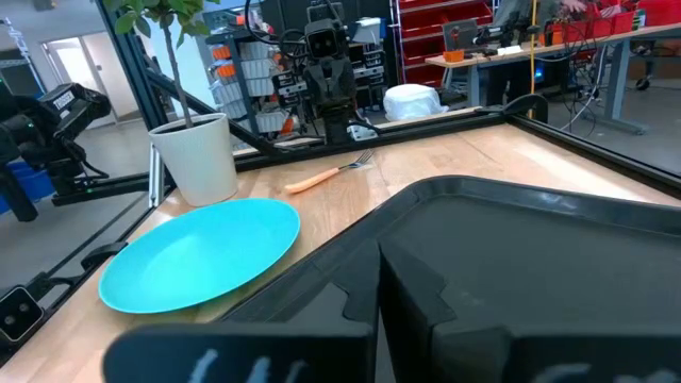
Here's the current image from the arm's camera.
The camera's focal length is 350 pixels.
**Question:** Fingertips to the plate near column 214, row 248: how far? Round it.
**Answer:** ~39 cm.

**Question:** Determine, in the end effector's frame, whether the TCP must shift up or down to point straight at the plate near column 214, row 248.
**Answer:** Down.

